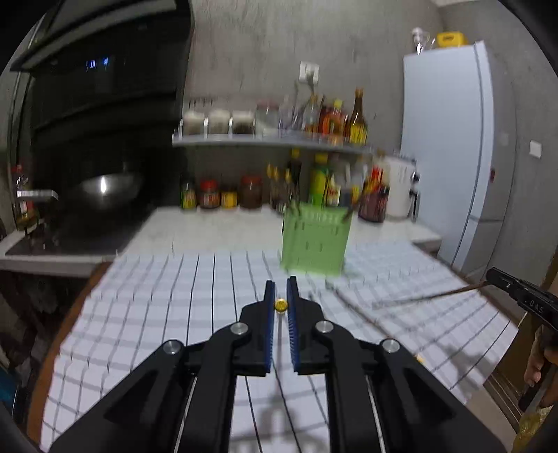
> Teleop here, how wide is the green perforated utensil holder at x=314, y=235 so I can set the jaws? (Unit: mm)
135 mm
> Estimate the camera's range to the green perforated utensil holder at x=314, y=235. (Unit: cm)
43.8 cm
